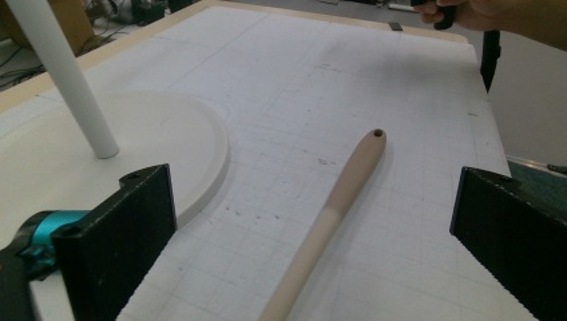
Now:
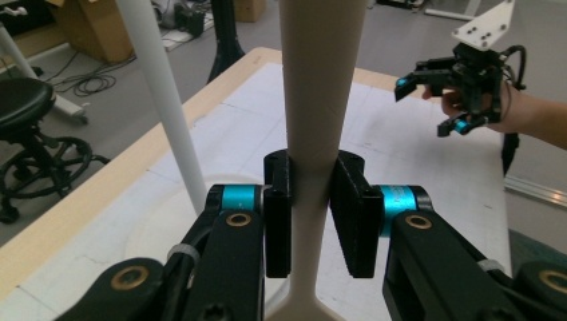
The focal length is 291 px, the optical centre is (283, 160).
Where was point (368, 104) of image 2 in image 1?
[327, 34]
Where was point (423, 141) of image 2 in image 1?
[391, 61]
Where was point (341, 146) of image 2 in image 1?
[293, 66]
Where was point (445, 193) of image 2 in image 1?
[421, 103]
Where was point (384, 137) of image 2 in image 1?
[345, 59]
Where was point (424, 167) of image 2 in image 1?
[394, 83]
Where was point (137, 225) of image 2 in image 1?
out of view
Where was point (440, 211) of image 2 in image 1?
[416, 120]
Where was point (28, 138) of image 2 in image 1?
out of view
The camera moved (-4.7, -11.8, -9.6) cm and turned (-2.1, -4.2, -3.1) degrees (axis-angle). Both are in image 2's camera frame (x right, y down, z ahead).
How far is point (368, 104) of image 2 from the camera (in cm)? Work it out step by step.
Match in image 1: (327, 34)
Lens distortion: small
Corrected for the turn = (327, 34) rotated by (2.1, 4.2, 3.1) degrees = (357, 22)
Disparity in y = 22 - 104 = -82 px
Pixels from centre = 22 - 160 = -138 px
Depth = (focal length * move down - pixels from centre * move ahead) / disparity = (291 * (-11.8) - (-138) * (-9.6)) / (-82) = (-3433.8 - 1324.8) / (-82) = -4758.6 / (-82) = 58.0 cm
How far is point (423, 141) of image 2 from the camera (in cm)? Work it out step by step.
Match in image 1: (391, 61)
Lens distortion: small
Corrected for the turn = (391, 61) rotated by (2.1, 4.2, 3.1) degrees = (423, 52)
Disparity in y = 52 - 141 = -89 px
Pixels from centre = 52 - 160 = -108 px
Depth = (focal length * move down - pixels from centre * move ahead) / disparity = (291 * (-11.8) - (-108) * (-9.6)) / (-89) = (-3433.8 - 1036.8) / (-89) = -4470.6 / (-89) = 50.2 cm
